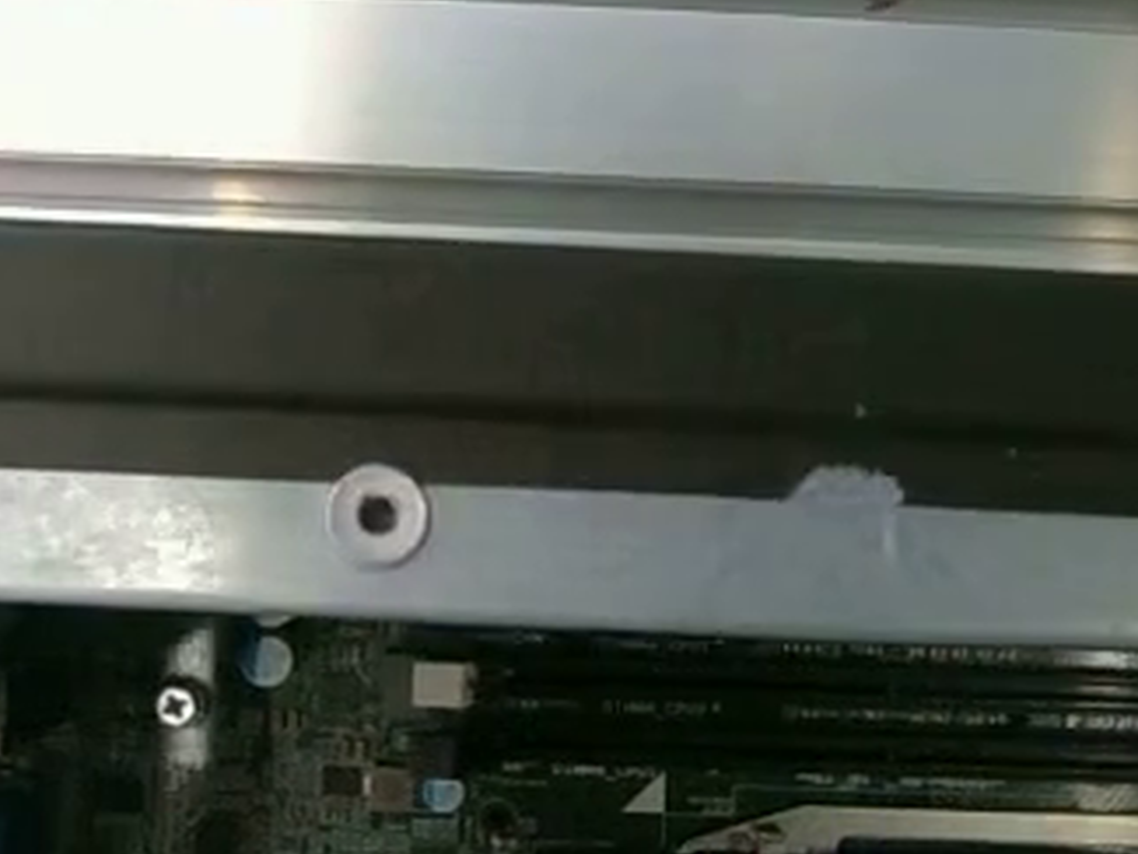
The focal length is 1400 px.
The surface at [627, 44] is 0.0 inches above the table.
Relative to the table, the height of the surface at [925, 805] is 1.2 inches.
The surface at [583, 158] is 0.0 inches above the table.
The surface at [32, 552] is 7.0 inches above the table.
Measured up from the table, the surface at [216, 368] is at 7.0 inches.
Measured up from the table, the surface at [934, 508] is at 7.0 inches.
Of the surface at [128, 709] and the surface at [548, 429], the surface at [128, 709] is lower.
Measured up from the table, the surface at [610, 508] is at 7.0 inches.
